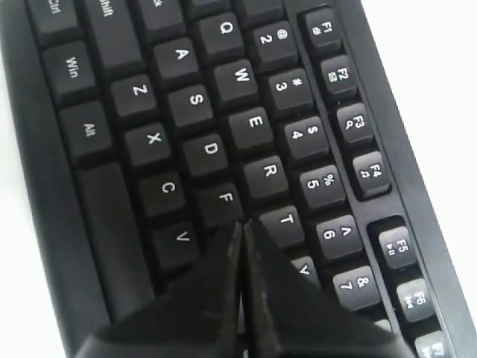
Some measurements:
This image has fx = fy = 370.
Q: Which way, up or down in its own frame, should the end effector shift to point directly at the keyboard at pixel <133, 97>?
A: up
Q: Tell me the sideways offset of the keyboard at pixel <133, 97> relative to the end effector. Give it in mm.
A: 39 mm to the left
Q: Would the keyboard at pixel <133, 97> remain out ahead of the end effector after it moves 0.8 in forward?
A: yes
